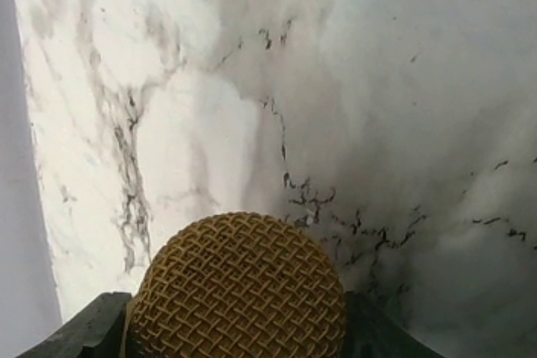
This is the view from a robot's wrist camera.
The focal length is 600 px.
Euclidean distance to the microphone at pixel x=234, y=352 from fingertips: 3 centimeters
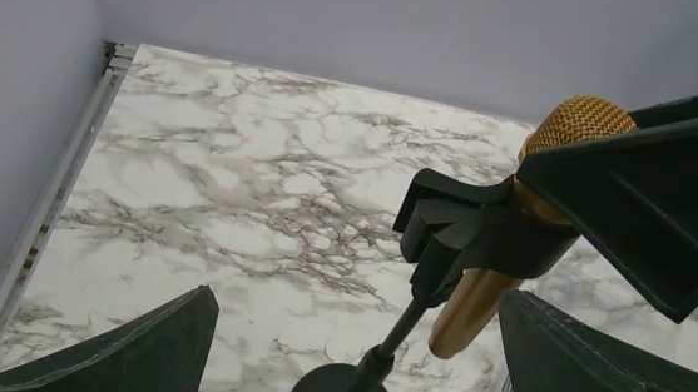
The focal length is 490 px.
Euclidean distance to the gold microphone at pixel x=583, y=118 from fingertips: 13 centimeters
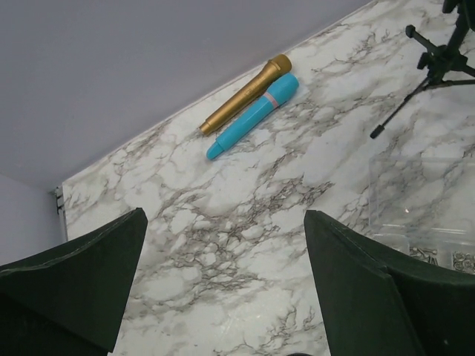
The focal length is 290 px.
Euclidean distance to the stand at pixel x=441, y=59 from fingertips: 38 centimeters
